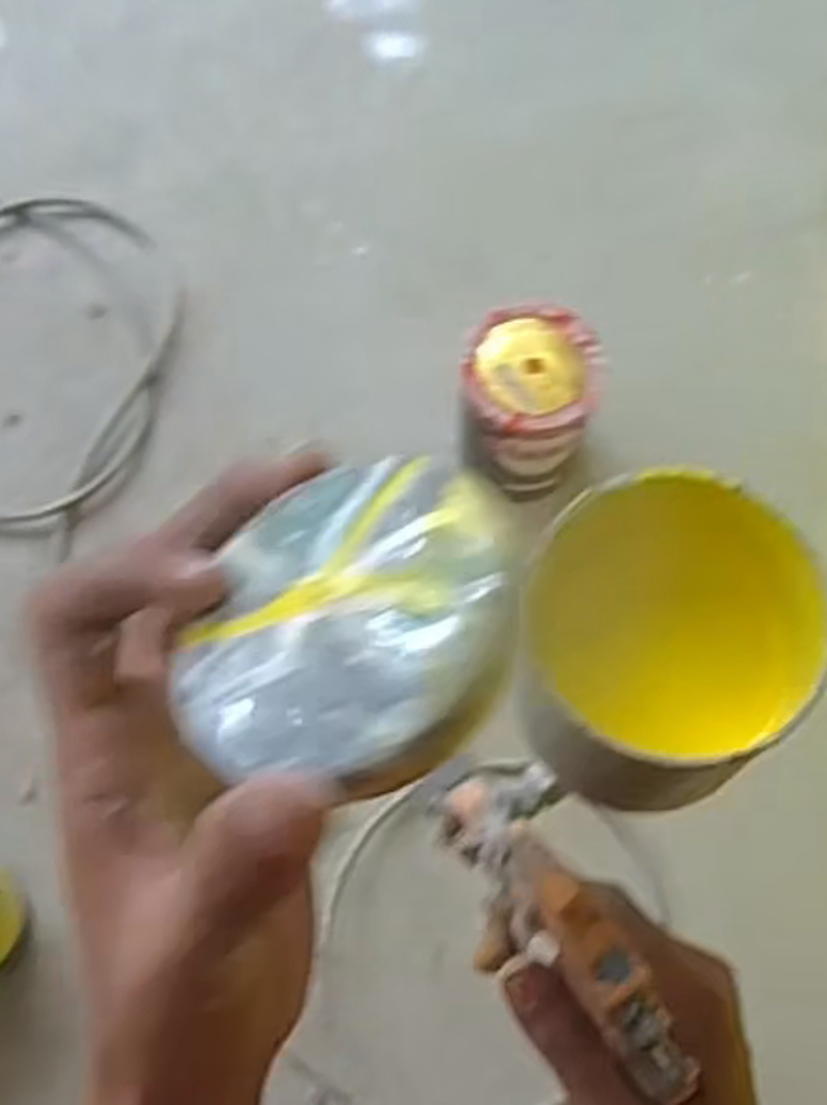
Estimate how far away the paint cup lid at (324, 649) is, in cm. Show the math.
Endpoints: (178, 642), (512, 642)
Actual size ≈ 6.8 cm
Size in the image = 512 − 178 = 334 px
Focal length ≈ 1150 px
Depth = focal length × actual size / size in the image = 1150 × 6.8 / 334 = 23.4 cm
